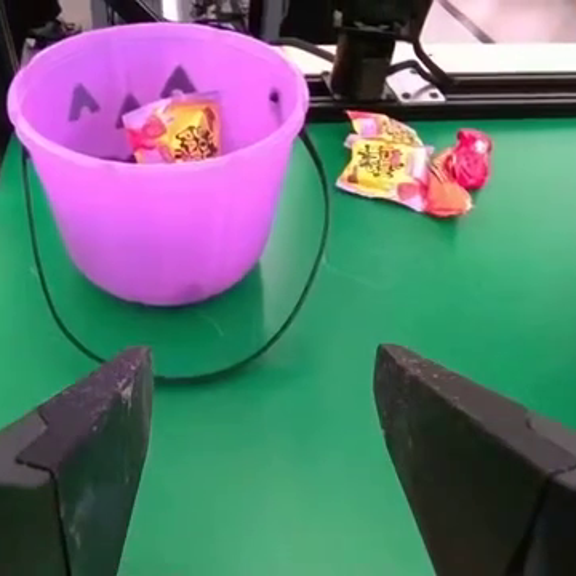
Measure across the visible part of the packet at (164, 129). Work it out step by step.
Physical size: about 6.7 cm
Opposite edges: (128, 133), (219, 124)
Size in pixels = sqrt((219 - 128)^2 + (133 - 124)^2) = 91 px
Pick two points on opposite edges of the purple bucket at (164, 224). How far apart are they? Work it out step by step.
Physical size: about 15.8 cm
Opposite edges: (10, 114), (279, 196)
Size in pixels = sqrt((279 - 10)^2 + (196 - 114)^2) = 281 px
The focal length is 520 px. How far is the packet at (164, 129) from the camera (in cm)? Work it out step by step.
Distance = focal length * physical size / size in pixels = 520 * 6.7 / 91 = 38.3 cm
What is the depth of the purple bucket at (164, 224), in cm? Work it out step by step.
Distance = focal length * physical size / size in pixels = 520 * 15.8 / 281 = 29.2 cm
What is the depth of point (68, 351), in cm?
34.1
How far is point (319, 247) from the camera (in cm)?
41.3
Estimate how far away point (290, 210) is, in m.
0.44
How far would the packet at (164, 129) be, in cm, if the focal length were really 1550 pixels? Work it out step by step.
Distance = focal length * physical size / size in pixels = 1550 * 6.7 / 91 = 114.1 cm
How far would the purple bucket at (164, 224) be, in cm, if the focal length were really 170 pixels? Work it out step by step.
Distance = focal length * physical size / size in pixels = 170 * 15.8 / 281 = 9.6 cm
